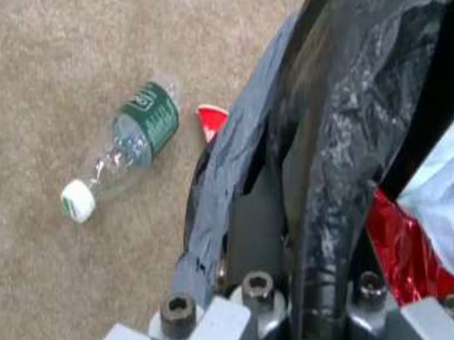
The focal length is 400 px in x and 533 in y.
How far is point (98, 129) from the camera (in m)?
0.490
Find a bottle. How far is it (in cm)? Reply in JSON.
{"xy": [145, 122], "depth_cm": 45.6}
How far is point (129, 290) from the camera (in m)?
0.444
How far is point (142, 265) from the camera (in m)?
0.462
